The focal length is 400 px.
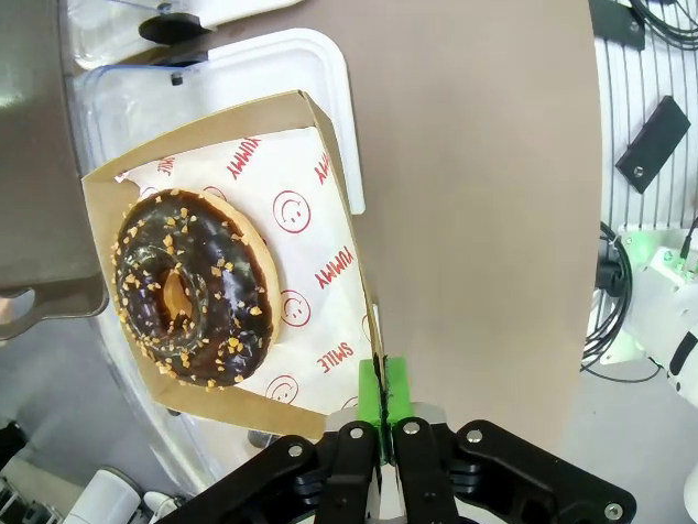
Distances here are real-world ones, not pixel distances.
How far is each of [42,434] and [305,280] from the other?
3.58 m

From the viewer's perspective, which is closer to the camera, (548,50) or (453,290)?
(548,50)

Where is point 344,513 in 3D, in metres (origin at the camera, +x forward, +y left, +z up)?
(0.074, 0.001, -0.054)

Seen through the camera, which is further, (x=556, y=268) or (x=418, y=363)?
(x=418, y=363)

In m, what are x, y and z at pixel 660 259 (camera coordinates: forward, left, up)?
(0.475, -0.471, 0.006)

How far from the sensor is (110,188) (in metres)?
0.17

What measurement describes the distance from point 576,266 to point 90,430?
2867 mm

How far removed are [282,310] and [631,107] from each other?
0.56 meters

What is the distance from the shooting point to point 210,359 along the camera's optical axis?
15.9cm

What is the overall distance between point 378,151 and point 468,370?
0.28 meters

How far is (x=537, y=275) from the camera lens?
1.313 ft

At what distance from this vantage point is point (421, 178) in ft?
1.25

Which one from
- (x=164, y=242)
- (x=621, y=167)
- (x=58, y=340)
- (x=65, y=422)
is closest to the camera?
(x=164, y=242)

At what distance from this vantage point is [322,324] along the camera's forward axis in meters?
0.16

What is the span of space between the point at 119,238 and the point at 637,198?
24.74 inches

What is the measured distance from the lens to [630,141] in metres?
0.46

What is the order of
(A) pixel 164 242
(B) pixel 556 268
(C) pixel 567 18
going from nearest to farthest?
1. (A) pixel 164 242
2. (C) pixel 567 18
3. (B) pixel 556 268

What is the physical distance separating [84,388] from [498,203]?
97.44 inches

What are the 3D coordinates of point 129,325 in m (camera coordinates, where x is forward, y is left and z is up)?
(0.169, 0.104, -0.030)

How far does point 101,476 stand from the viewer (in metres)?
2.19

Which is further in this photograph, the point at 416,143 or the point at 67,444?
the point at 67,444

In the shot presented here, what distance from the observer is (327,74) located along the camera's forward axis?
1.094ft

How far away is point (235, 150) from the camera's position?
0.15m
